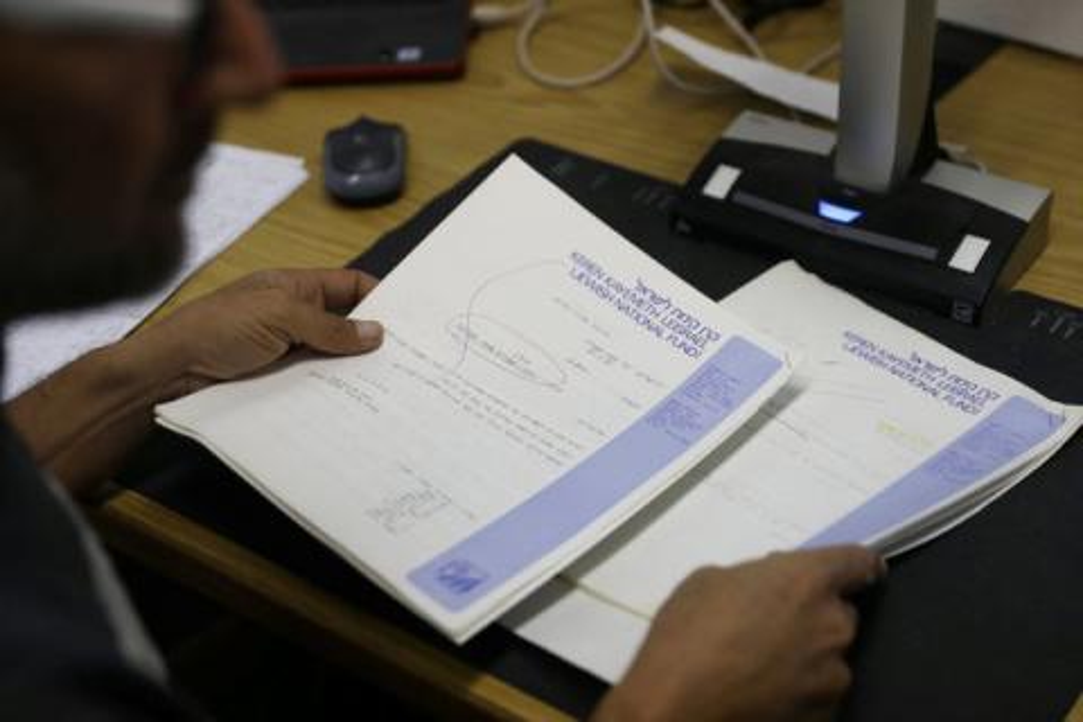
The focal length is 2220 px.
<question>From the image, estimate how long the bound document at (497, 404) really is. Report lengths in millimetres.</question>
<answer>285</answer>
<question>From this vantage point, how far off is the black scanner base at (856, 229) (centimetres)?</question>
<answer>141</answer>
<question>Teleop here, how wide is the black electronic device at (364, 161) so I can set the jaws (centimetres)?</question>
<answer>6</answer>
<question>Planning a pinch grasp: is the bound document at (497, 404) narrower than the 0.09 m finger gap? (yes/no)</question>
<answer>no</answer>
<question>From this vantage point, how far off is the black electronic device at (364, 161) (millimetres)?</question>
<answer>1509</answer>
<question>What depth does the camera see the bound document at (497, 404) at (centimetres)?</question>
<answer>127</answer>
